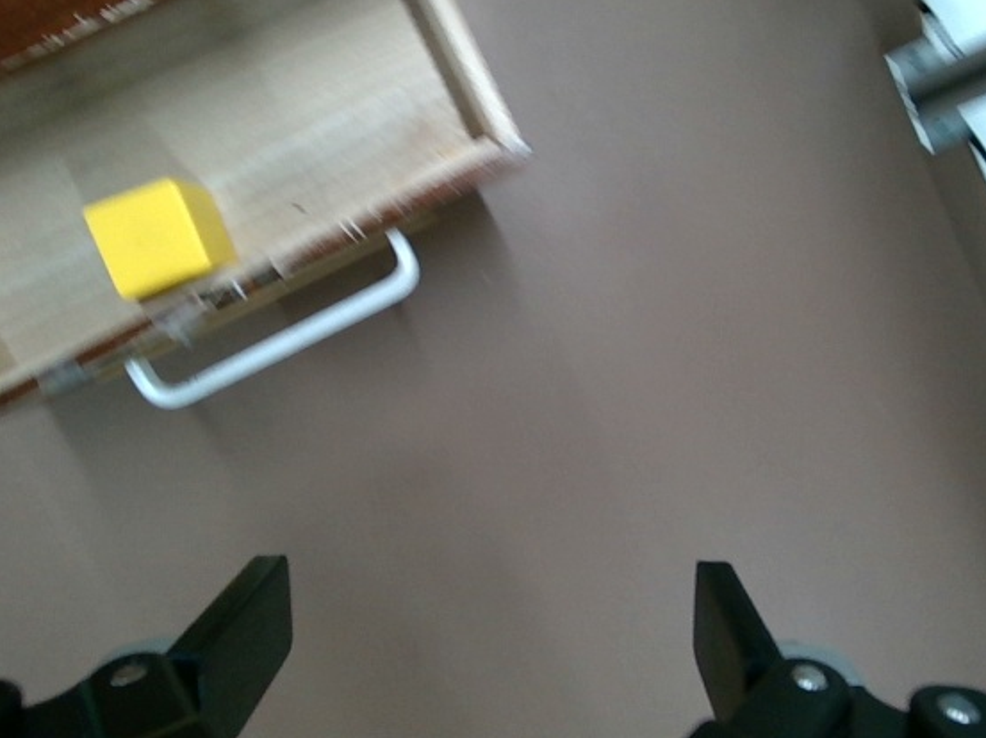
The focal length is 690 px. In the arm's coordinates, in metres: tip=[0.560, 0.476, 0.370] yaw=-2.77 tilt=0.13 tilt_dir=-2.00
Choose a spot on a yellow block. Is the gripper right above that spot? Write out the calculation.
Yellow block: at (157, 234)
Going straight down, the gripper lands at: (481, 392)
Gap right in the image ≈ -0.165 m
Gap up in the image ≈ 0.106 m
Image right, in the arm's axes = (cos(yaw), sin(yaw)) = (cos(-2.77), sin(-2.77)) = (-0.932, -0.363)
Image up, in the arm's axes = (-sin(yaw), cos(yaw)) = (0.363, -0.932)
Move = gap right × image right + gap up × image up = -0.165 × (-0.932, -0.363) + 0.106 × (0.363, -0.932) = (0.192, -0.039) m
Goal = tip + move = (0.560, 0.476) + (0.192, -0.039) = (0.752, 0.437) m
Length of the move = √(0.192² + (-0.039)²) = 0.196 m
Lined up (within 0.02 m)? 0.196 ≥ 0.02, so no
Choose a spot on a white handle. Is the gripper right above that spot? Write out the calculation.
White handle: at (391, 289)
Going straight down, the gripper lands at: (481, 392)
Gap right in the image ≈ -0.051 m
Gap up in the image ≈ 0.077 m
Image right, in the arm's axes = (cos(yaw), sin(yaw)) = (cos(-2.77), sin(-2.77)) = (-0.932, -0.363)
Image up, in the arm's axes = (-sin(yaw), cos(yaw)) = (0.363, -0.932)
Move = gap right × image right + gap up × image up = -0.051 × (-0.932, -0.363) + 0.077 × (0.363, -0.932) = (0.075, -0.053) m
Goal = tip + move = (0.560, 0.476) + (0.075, -0.053) = (0.635, 0.423) m
Length of the move = √(0.075² + (-0.053)²) = 0.092 m
Lined up (within 0.02 m)? 0.092 ≥ 0.02, so no
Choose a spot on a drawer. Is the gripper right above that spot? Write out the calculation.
Drawer: at (309, 79)
Going straight down, the gripper lands at: (481, 392)
Gap right in the image ≈ -0.097 m
Gap up in the image ≈ 0.200 m
Image right, in the arm's axes = (cos(yaw), sin(yaw)) = (cos(-2.77), sin(-2.77)) = (-0.932, -0.363)
Image up, in the arm's axes = (-sin(yaw), cos(yaw)) = (0.363, -0.932)
Move = gap right × image right + gap up × image up = -0.097 × (-0.932, -0.363) + 0.200 × (0.363, -0.932) = (0.163, -0.151) m
Goal = tip + move = (0.560, 0.476) + (0.163, -0.151) = (0.723, 0.325) m
Length of the move = √(0.163² + (-0.151)²) = 0.222 m
Lined up (within 0.02 m)? 0.222 ≥ 0.02, so no
